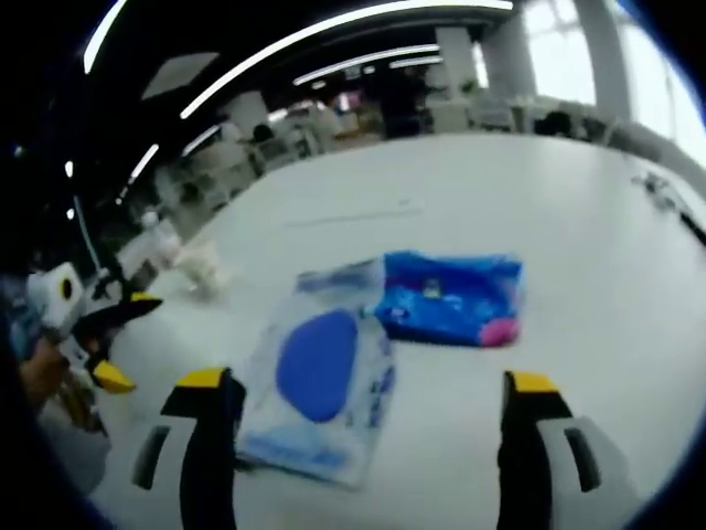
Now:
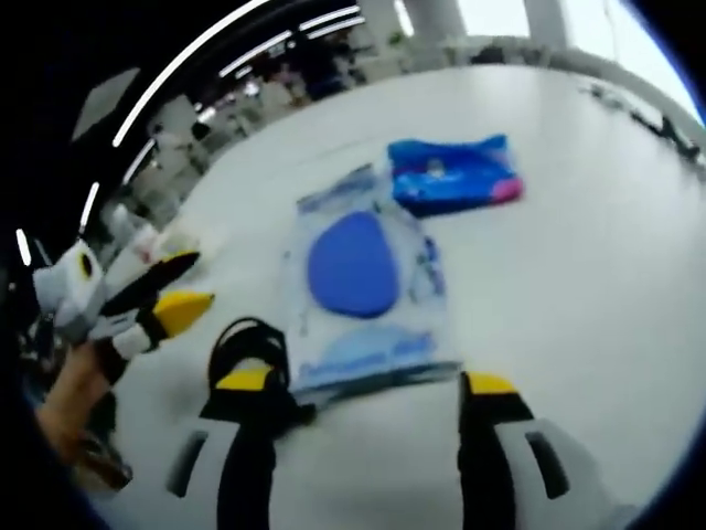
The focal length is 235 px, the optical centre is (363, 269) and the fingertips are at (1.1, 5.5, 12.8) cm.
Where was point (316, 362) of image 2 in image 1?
[257, 435]
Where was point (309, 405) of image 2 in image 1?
[246, 461]
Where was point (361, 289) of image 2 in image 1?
[312, 394]
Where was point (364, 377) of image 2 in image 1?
[283, 465]
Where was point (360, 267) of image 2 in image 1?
[320, 373]
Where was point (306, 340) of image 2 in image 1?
[257, 413]
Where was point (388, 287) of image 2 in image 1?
[335, 401]
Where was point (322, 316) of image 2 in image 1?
[277, 400]
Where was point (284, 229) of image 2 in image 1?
[283, 294]
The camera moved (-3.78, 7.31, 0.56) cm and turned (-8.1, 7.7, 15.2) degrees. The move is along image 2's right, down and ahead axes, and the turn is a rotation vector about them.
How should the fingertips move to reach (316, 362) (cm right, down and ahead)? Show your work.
Match in image 1: (257, 435)
Lens distortion: too large to triangulate
Depth by eye ~ 14.3 cm
Right of the camera ~ -3.1 cm
Down from the camera ~ 6.1 cm
From the fingertips = (right, down, depth) - fingertips = (-3.1, 6.1, 14.3) - (1.1, 5.5, 12.8) = (-4.2, 0.6, 1.5) cm
Between the fingers? no
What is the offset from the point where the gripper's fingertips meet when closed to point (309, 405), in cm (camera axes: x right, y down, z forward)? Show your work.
Match in image 1: (246, 461)
Lens distortion: too large to triangulate
Depth by eye ~ 13.5 cm
Right of the camera ~ -3.6 cm
Down from the camera ~ 9.1 cm
From the fingertips = (right, down, depth) - fingertips = (-3.6, 9.1, 13.5) - (1.1, 5.5, 12.8) = (-4.7, 3.6, 0.7) cm
Between the fingers? no
